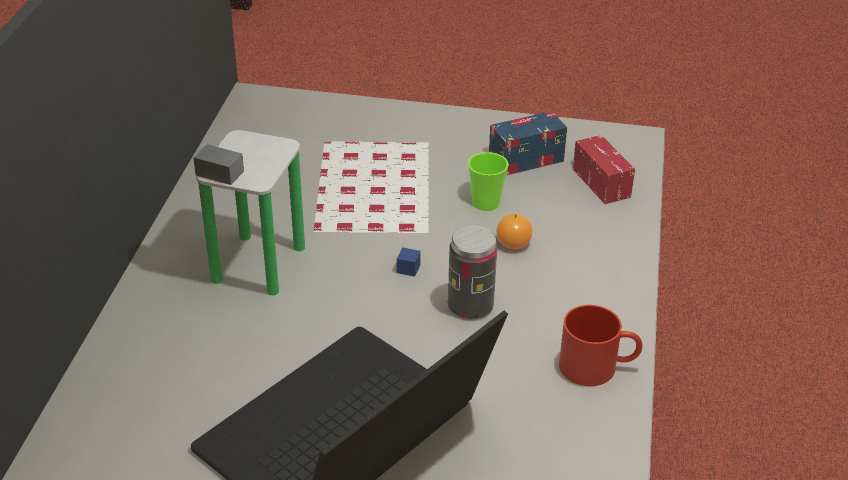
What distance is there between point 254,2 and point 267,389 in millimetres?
2594

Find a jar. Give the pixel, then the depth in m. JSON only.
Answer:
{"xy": [472, 272], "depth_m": 1.941}

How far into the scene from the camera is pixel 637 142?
243.5 cm

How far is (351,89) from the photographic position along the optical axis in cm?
375.4

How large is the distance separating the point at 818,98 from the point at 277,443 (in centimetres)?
255.5

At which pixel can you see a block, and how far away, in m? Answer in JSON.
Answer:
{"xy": [218, 164], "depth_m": 1.908}

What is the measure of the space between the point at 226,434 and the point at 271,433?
0.067m

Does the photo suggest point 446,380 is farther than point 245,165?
No

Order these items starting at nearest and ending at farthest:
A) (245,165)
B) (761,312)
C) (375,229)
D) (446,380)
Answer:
(446,380) < (245,165) < (375,229) < (761,312)

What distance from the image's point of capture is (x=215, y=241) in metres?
2.022

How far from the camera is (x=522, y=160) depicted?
233.2 cm

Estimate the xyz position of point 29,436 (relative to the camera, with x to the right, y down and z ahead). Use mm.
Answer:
(-591, 294, 1797)

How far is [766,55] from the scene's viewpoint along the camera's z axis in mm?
3951

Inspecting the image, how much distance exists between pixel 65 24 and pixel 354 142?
77.9 cm

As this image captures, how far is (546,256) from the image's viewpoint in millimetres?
2145

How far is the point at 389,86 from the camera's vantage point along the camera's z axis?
377.1cm

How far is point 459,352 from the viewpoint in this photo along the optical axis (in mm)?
1635

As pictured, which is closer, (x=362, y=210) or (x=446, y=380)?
(x=446, y=380)

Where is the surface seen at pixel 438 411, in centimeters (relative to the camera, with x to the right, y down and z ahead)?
(2.1, 25.1, 175.6)
